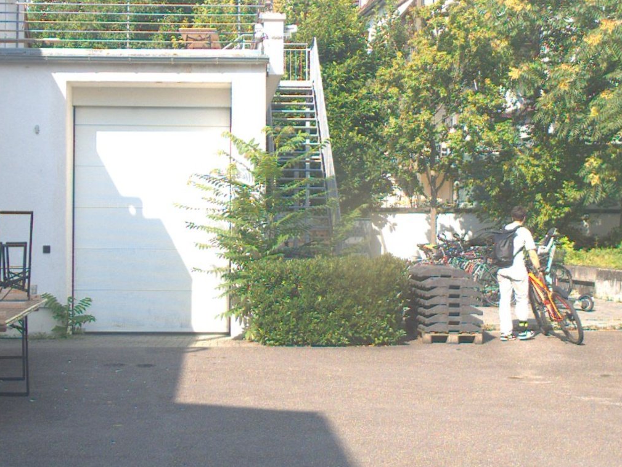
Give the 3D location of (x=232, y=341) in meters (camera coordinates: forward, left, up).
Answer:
(13.89, 1.11, -1.44)

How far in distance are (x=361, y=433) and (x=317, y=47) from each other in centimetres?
1946

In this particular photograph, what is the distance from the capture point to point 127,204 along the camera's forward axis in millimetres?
15303

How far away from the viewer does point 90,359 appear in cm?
1118

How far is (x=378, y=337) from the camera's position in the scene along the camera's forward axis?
13063mm

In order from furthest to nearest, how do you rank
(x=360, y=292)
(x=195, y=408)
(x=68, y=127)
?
(x=68, y=127) → (x=360, y=292) → (x=195, y=408)

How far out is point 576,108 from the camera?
70.7 ft

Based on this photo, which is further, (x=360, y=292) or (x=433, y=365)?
(x=360, y=292)

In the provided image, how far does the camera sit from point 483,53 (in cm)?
2144

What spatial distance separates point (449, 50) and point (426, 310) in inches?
388

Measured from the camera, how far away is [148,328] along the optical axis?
15.3 metres

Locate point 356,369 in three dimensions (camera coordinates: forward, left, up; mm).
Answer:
(10646, -477, -1379)

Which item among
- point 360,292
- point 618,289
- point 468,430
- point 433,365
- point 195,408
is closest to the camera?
point 468,430

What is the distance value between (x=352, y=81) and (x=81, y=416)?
19379 millimetres

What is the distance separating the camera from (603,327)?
603 inches

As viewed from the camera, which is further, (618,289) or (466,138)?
(466,138)

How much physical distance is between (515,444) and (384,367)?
3.94 m

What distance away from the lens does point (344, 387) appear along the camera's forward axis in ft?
31.6

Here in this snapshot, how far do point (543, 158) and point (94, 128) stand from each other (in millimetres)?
10488

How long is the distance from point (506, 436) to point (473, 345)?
18.7ft

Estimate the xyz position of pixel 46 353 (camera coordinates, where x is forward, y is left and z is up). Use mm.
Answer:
(11546, 3098, -1340)

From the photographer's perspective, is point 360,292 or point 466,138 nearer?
point 360,292

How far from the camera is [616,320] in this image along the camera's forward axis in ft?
50.9
